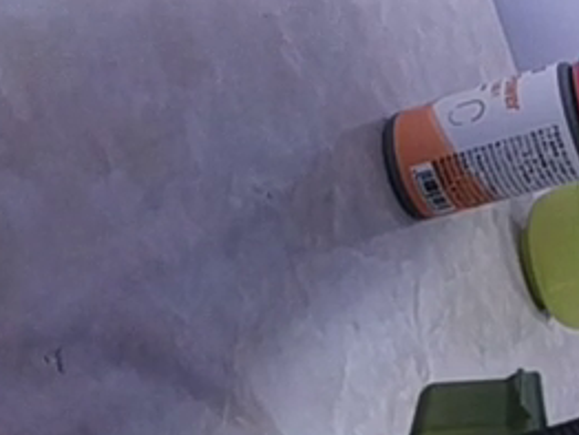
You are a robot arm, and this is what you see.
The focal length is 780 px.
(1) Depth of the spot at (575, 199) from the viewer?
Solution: 47.0 cm
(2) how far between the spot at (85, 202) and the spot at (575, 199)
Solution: 36.4 cm
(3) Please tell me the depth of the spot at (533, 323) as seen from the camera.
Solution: 48.3 cm
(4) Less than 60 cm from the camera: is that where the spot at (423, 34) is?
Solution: yes
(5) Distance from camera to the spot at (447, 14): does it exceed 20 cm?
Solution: yes
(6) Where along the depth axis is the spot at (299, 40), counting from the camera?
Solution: 30.8 cm
